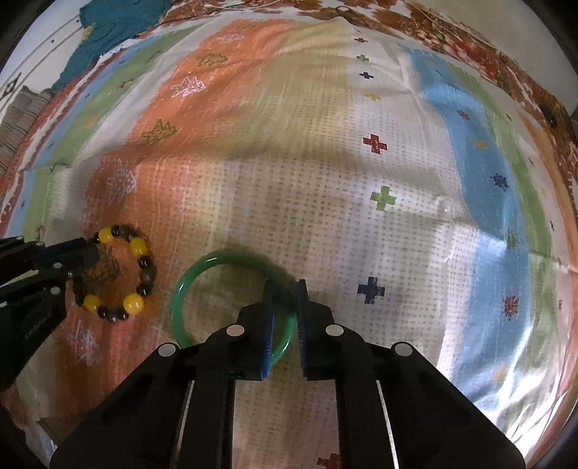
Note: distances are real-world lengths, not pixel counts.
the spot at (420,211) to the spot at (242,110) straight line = 0.159m
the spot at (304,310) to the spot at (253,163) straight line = 0.090m
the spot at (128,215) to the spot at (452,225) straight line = 0.229m
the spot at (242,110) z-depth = 0.165m
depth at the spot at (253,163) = 0.130m
